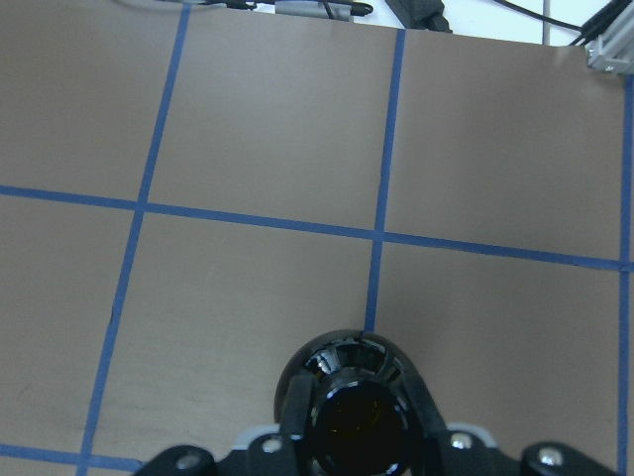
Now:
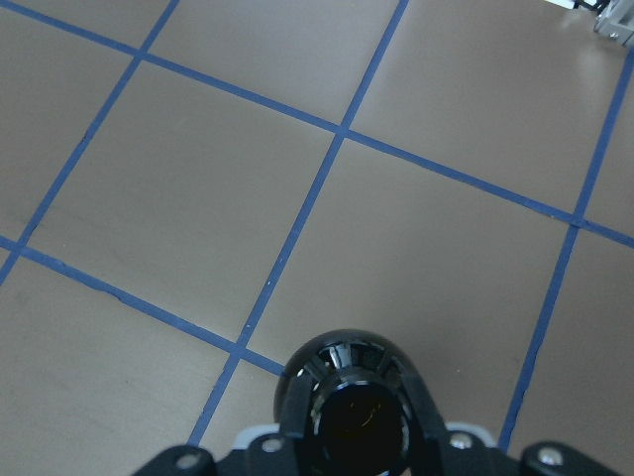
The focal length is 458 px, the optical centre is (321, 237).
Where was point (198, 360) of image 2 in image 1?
out of view
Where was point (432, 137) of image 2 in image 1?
[467, 218]
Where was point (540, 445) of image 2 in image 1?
on the gripper
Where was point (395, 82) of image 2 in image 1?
[414, 169]
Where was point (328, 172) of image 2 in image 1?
[378, 283]
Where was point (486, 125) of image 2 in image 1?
[515, 191]
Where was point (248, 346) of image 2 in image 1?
out of view
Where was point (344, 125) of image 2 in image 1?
[378, 229]
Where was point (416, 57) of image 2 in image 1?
[426, 135]
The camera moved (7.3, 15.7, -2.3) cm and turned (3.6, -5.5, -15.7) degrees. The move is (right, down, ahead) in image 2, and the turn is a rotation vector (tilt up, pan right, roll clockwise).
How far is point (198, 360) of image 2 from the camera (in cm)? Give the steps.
Same point in image 1: out of view, so can't triangulate
Estimated depth ~ 41.4 cm
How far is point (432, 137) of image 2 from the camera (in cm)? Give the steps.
Same point in image 1: (467, 218)
Lens distortion: small
Without the rotation = (467, 218) rotated by (-3.6, 5.5, 15.7) degrees = (513, 294)
Parallax in y = 294 - 137 = 157 px
Pixels from centre = 294 - 237 = 57 px
Depth = (focal length * move down - pixels from centre * move ahead) / parallax = (458 * 15.7 - 57 * (-2.3)) / 157 = (7190.6 - (-131.1)) / 157 = 7321.7 / 157 = 46.6 cm
